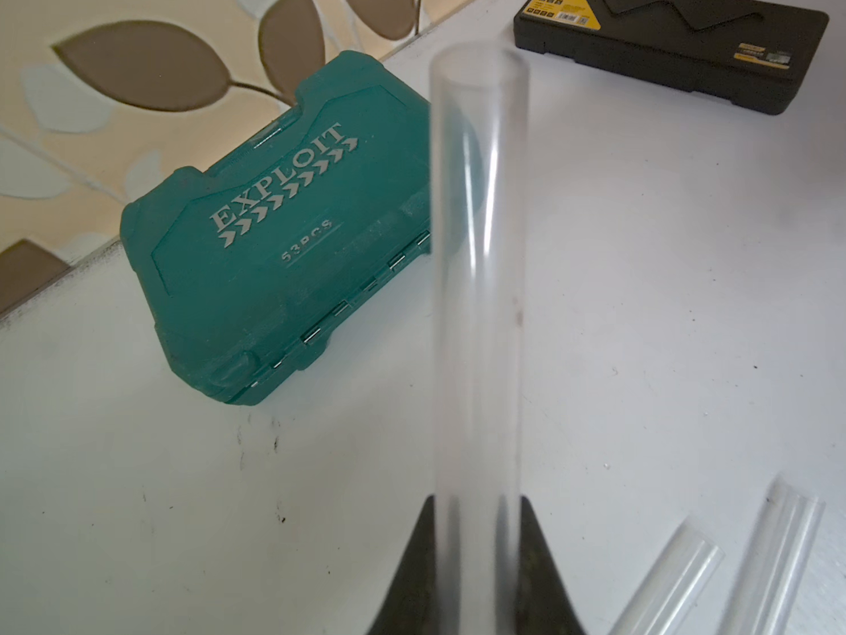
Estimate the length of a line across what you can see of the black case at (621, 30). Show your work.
True span ~ 23.9 cm
Edges: (518, 12), (808, 65)
Span in the image = sqrt((808 - 518)**2 + (65 - 12)**2) = 295 px
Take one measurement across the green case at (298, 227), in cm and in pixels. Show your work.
True span ~ 21.4 cm
Edges: (156, 330), (428, 134)
Span in the image = sqrt((428 - 156)**2 + (330 - 134)**2) = 335 px
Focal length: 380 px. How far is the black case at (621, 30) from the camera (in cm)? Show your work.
Depth = focal length * true span / span in the image = 380 * 23.9 / 295 = 30.8 cm
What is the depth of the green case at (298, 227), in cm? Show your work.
Depth = focal length * true span / span in the image = 380 * 21.4 / 335 = 24.3 cm
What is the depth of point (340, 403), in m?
0.259
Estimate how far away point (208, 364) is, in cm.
22.4
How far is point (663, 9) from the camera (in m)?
0.333
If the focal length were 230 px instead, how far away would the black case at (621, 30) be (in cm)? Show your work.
Depth = focal length * true span / span in the image = 230 * 23.9 / 295 = 18.6 cm
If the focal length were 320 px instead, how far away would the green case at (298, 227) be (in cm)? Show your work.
Depth = focal length * true span / span in the image = 320 * 21.4 / 335 = 20.4 cm
